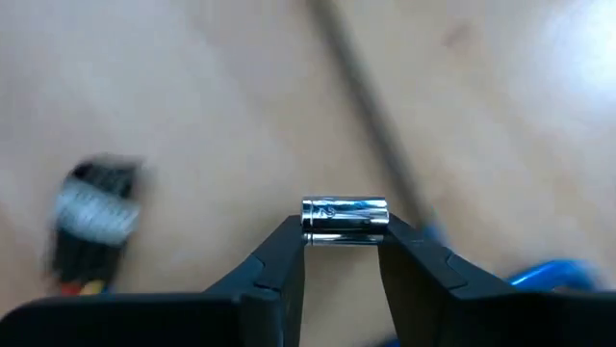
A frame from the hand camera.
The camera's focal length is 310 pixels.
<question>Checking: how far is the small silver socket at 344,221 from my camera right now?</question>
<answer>approx. 9.6 cm</answer>
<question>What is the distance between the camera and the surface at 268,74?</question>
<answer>approx. 11.8 cm</answer>
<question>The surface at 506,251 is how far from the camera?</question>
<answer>approx. 11.9 cm</answer>
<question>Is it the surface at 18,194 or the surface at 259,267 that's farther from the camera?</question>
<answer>the surface at 18,194</answer>
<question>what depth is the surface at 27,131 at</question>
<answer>approx. 10.9 cm</answer>
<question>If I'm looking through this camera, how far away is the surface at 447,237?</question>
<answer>approx. 11.7 cm</answer>
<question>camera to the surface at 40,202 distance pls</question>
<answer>approx. 10.7 cm</answer>
